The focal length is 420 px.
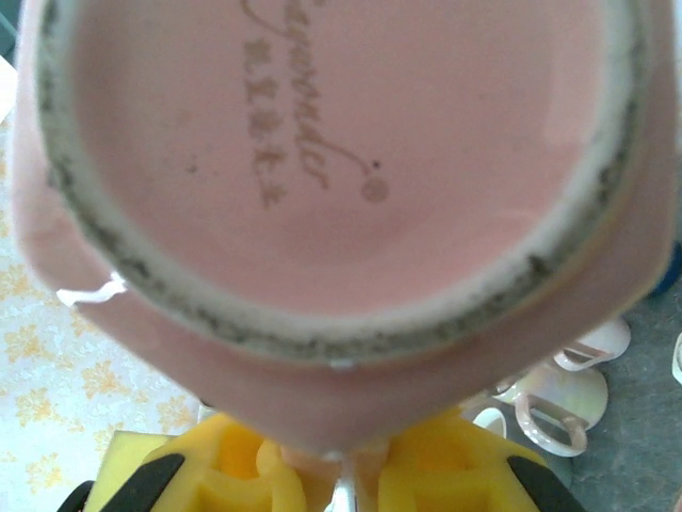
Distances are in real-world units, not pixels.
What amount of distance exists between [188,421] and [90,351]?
0.603 ft

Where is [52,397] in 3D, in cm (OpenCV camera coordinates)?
(-43.5, 21.5, 61.4)

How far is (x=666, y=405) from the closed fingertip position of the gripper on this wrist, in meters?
0.467

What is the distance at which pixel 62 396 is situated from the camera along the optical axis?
61.6 centimetres

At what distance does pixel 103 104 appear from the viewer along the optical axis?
0.056 metres

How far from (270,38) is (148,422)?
2.314ft

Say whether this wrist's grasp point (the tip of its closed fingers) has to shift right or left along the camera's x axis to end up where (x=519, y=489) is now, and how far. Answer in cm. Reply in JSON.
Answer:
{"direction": "right", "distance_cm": 2.3}

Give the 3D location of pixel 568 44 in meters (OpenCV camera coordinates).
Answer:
(0.030, -0.028, 0.056)

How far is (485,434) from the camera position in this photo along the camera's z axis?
0.069 m

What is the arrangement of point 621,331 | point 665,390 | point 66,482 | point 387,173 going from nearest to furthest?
point 387,173 < point 665,390 < point 621,331 < point 66,482

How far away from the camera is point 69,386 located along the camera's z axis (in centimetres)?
61.9

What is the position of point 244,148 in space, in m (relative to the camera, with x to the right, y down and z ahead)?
(-0.013, -0.014, 0.055)

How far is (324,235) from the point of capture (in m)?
0.055

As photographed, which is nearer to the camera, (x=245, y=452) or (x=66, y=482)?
(x=245, y=452)

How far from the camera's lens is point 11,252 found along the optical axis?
631 mm

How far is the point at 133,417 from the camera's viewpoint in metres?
0.628

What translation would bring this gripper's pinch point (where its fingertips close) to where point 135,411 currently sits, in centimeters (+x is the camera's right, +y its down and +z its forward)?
(-32.0, 20.6, 53.6)

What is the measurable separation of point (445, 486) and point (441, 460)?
0.011m

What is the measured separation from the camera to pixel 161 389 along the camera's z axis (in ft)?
2.099

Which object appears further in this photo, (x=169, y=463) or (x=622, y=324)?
(x=622, y=324)

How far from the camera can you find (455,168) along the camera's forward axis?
5.5 centimetres

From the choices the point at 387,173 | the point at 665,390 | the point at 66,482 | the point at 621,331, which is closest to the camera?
the point at 387,173

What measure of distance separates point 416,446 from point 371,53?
6.2cm

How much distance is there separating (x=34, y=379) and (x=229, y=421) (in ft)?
2.354

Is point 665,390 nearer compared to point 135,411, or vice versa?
point 665,390

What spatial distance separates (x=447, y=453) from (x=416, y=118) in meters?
0.052

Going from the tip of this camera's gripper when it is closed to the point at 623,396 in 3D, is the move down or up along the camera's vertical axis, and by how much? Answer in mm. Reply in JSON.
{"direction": "down", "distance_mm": 126}
